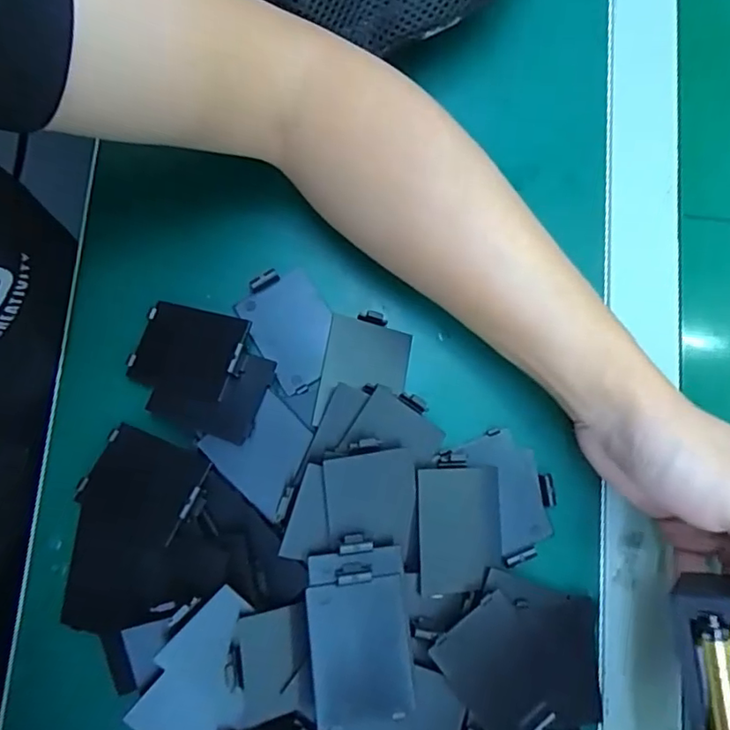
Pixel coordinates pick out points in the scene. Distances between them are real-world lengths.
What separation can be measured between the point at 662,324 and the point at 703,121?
0.91m

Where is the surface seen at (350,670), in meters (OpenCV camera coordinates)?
(-0.007, 0.140, 0.257)

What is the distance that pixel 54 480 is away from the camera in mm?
289

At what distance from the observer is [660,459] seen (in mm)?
231

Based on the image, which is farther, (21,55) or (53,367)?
(53,367)

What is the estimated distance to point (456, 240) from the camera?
25.7 cm

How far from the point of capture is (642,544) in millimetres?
292

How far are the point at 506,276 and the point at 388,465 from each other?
106 mm

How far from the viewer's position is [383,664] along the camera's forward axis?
0.862 ft

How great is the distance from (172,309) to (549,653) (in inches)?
10.48

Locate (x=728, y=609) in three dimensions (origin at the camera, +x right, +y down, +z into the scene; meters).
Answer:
(0.142, 0.096, 0.219)

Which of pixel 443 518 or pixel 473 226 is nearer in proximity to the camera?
pixel 473 226

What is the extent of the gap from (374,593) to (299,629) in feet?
0.13

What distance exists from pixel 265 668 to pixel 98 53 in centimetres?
27.1

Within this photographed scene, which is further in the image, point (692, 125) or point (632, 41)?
point (692, 125)

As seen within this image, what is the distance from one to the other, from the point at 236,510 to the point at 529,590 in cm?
15.2

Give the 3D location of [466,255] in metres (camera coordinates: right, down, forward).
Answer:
(0.047, -0.051, 0.258)

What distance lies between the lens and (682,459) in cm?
22.4

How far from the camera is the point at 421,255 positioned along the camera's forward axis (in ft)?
0.89

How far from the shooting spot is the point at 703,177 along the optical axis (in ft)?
3.41

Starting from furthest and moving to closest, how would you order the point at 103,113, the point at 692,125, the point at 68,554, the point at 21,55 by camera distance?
1. the point at 692,125
2. the point at 68,554
3. the point at 103,113
4. the point at 21,55

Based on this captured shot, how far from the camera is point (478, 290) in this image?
265 mm

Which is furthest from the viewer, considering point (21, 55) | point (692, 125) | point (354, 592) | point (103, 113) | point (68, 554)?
point (692, 125)
